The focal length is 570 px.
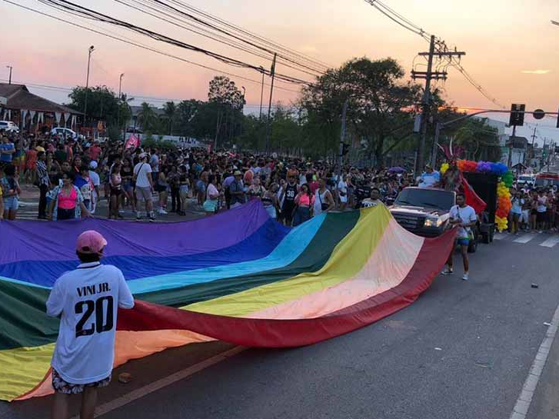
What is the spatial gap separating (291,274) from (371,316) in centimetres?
175

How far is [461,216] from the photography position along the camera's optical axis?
12863mm

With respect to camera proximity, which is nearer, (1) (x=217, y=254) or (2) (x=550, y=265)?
(1) (x=217, y=254)

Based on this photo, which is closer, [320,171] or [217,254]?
[217,254]

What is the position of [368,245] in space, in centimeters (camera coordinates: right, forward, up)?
(169, 1091, -69)

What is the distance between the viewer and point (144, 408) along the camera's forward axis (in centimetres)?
500

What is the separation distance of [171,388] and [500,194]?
17313 millimetres

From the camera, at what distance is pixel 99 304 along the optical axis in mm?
4035

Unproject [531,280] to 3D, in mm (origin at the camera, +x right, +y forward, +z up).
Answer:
(5958, 13766, -1692)

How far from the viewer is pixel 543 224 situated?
98.7ft

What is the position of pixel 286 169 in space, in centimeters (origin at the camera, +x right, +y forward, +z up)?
(32, 2718, 190)

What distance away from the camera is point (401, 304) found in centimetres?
969

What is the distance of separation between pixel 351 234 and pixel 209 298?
13.9ft

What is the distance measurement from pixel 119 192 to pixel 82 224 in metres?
6.68

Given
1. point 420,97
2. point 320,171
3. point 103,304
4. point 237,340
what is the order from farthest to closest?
point 420,97 → point 320,171 → point 237,340 → point 103,304

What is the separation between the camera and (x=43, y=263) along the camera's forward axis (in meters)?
8.02

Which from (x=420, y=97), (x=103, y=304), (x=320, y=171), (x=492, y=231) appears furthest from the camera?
(x=420, y=97)

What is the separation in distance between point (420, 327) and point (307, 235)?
362cm

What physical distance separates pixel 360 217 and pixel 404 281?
1580mm

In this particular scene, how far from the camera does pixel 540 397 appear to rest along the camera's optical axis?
20.6 ft

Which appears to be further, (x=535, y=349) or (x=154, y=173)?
(x=154, y=173)

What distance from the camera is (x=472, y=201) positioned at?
18006mm

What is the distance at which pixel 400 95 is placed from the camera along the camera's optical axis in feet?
177
